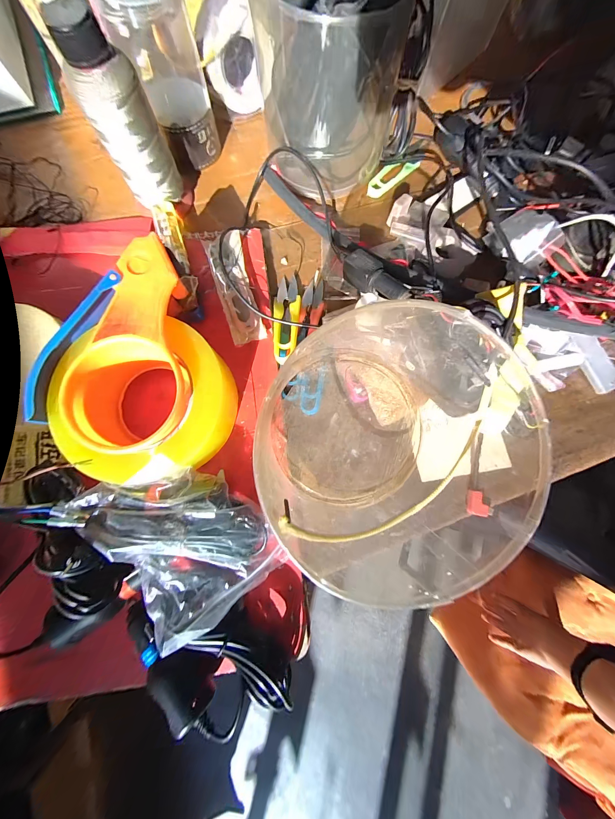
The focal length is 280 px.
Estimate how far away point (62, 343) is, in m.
0.18
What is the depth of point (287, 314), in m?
0.25
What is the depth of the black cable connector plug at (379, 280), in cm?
23.9
